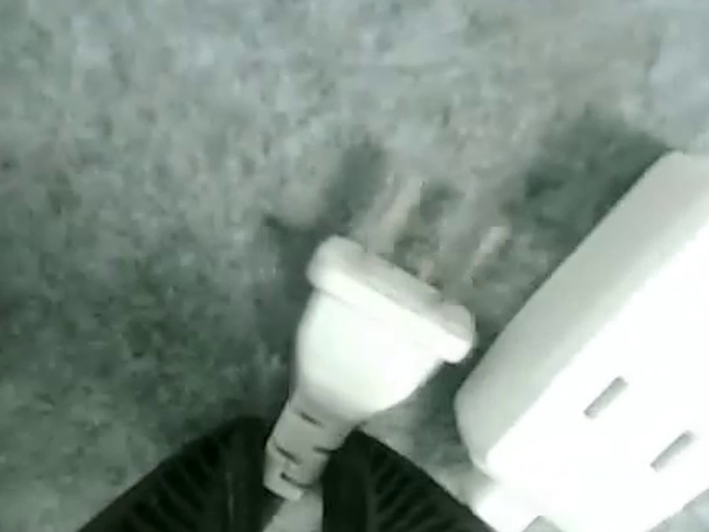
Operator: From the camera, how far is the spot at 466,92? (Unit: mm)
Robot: Estimated at 121 mm.
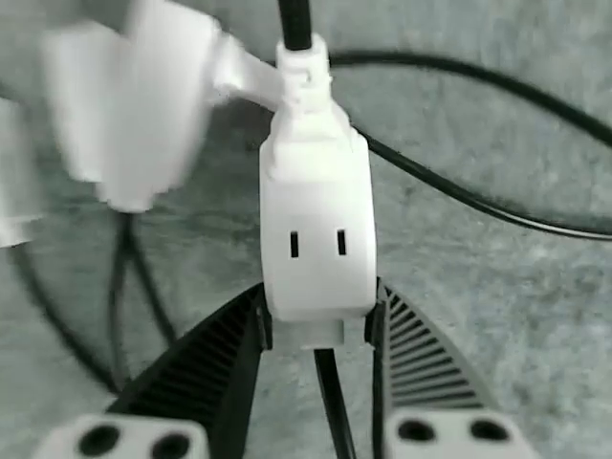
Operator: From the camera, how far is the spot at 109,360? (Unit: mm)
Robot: Estimated at 173 mm.
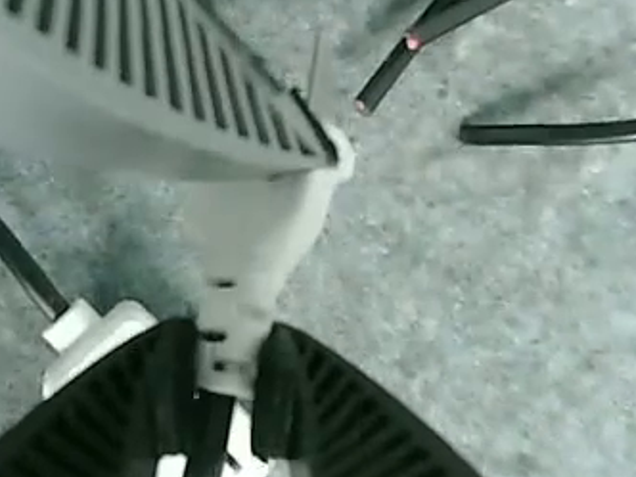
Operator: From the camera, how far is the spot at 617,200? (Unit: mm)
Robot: Estimated at 220 mm.
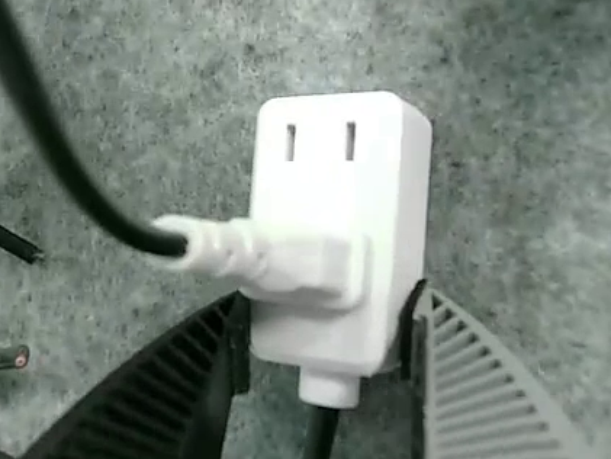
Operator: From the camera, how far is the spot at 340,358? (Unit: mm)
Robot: Estimated at 111 mm.
